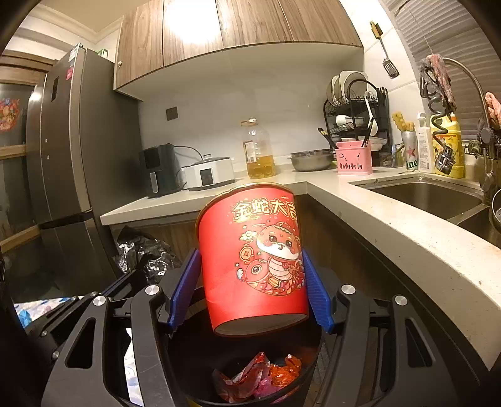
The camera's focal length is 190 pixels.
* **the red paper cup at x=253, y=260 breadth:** 58 mm
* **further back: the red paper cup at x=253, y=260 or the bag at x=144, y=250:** The bag
